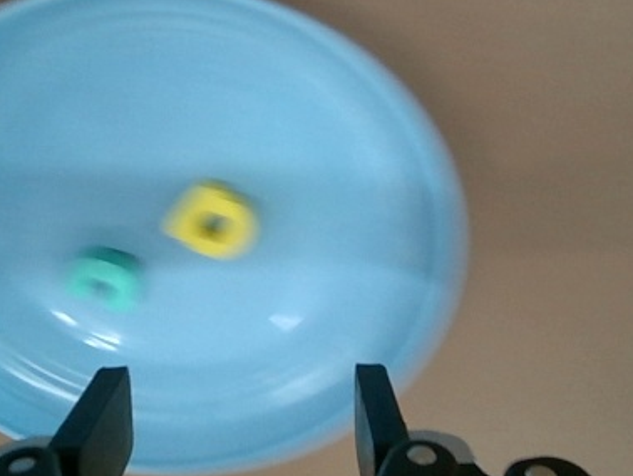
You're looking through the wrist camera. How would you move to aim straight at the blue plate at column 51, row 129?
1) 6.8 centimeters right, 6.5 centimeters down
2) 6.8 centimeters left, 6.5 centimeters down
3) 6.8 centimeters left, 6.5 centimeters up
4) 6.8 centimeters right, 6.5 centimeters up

3

